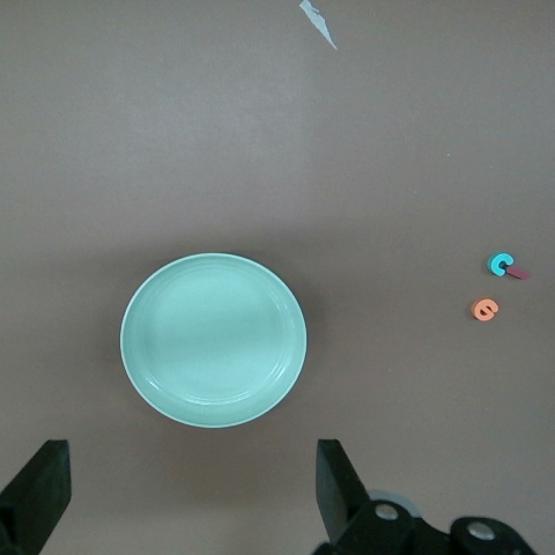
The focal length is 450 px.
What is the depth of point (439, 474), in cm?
54.7
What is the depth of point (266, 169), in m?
0.460
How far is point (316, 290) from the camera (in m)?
0.491
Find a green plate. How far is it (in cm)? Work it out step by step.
Location: (214, 326)
Opposite edges: (120, 340), (305, 340)
Size in pixels = 305 - 120 = 185 px
Physical size: about 19.6 cm
Distance from the camera = focal length * physical size / size in pixels = 450 * 19.6 / 185 = 47.7 cm
